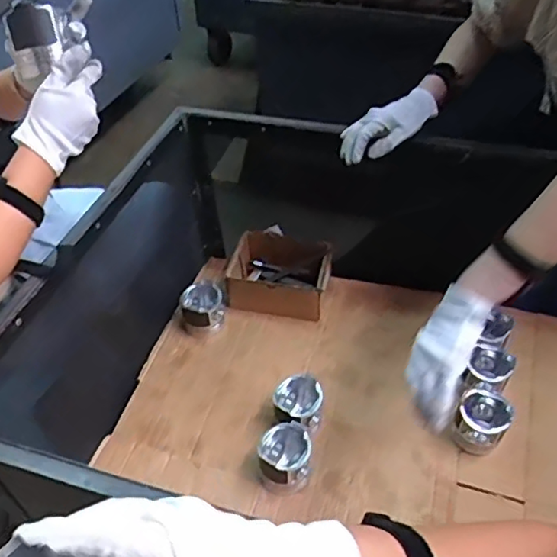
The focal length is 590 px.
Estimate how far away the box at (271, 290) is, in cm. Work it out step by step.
Edges: (226, 266), (328, 283)
Actual size ≈ 20.8 cm
Apparent size = √((328 − 226)² + (283 − 266)²) = 103 px
Depth = focal length × actual size / apparent size = 590 × 20.8 / 103 = 119.1 cm
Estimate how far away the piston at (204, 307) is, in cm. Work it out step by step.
Edges: (202, 280), (201, 334)
Actual size ≈ 10.6 cm
Apparent size = √((202 − 201)² + (334 − 280)²) = 54 px
Depth = focal length × actual size / apparent size = 590 × 10.6 / 54 = 115.8 cm
